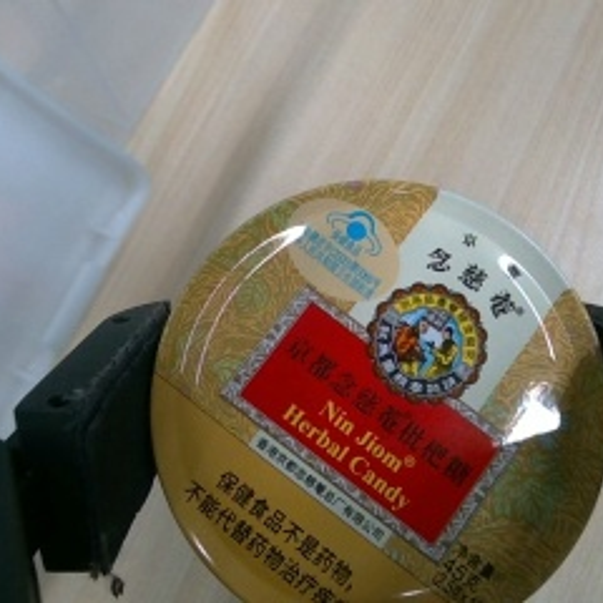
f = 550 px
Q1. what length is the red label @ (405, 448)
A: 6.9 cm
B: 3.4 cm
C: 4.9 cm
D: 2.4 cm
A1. B: 3.4 cm

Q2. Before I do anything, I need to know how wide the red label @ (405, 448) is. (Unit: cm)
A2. 1.4 cm

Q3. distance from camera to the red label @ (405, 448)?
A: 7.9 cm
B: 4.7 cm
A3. A: 7.9 cm

